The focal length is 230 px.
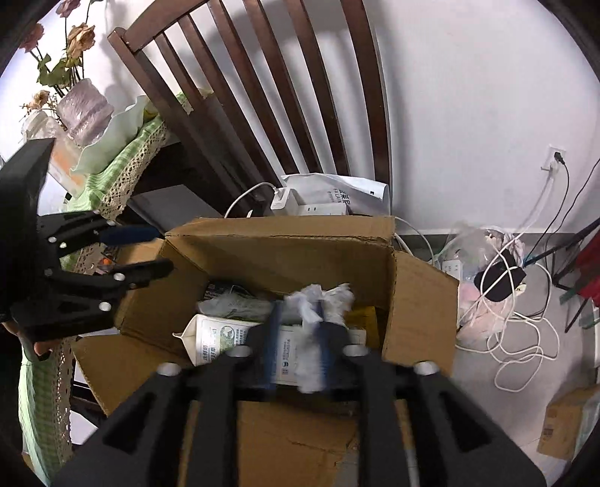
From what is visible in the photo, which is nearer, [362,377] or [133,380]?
[362,377]

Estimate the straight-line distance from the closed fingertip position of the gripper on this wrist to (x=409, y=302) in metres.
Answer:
0.082

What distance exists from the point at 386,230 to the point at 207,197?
0.507 m

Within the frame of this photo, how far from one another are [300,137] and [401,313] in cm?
30.9

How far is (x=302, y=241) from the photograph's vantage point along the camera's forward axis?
0.706 feet

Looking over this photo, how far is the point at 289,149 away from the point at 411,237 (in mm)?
554

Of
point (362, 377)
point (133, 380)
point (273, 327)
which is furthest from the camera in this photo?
point (133, 380)

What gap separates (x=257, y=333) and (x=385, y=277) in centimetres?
15.2

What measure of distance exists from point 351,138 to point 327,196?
0.125m

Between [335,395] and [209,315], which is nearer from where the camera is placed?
[335,395]

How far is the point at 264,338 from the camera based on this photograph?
8.9cm

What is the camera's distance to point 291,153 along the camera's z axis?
1.262 ft

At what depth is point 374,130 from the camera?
0.295 meters

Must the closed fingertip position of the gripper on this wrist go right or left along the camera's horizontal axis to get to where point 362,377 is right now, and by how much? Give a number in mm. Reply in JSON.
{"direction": "right", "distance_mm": 19}

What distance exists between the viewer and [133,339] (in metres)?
0.234

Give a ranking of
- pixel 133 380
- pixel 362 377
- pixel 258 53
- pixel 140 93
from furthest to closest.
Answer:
pixel 140 93 → pixel 258 53 → pixel 133 380 → pixel 362 377

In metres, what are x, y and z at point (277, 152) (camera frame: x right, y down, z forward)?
(-0.038, -0.167, 0.382)

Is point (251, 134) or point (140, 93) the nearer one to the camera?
point (251, 134)

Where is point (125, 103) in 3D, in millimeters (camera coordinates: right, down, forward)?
(-491, -408, 415)

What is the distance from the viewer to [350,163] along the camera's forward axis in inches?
14.95

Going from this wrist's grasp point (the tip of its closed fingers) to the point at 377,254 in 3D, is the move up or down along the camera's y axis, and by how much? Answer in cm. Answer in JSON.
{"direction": "up", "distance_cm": 3.1}

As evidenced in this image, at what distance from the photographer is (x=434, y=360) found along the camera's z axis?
0.443 feet

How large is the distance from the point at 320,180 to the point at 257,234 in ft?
0.710

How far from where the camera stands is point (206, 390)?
0.184 feet

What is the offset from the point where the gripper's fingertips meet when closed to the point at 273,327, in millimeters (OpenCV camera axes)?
(-12, -1, -32)

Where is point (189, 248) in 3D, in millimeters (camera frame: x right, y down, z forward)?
(-156, 1, 302)

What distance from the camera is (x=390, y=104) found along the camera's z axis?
0.385 metres
